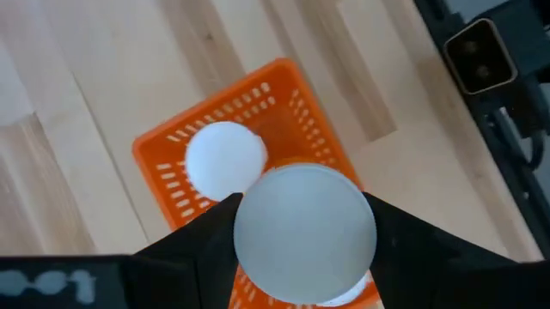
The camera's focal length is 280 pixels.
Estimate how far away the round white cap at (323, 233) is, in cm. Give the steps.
Physical size ≈ 4.4 cm
Edges: (234, 233), (375, 233)
Size in the image = 375 - 234 = 141 px
Distance = focal length * physical size / size in the image = 280 * 4.4 / 141 = 8.7 cm
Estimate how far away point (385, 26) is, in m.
0.213
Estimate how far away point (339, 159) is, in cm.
16.2
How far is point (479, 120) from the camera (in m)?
0.207
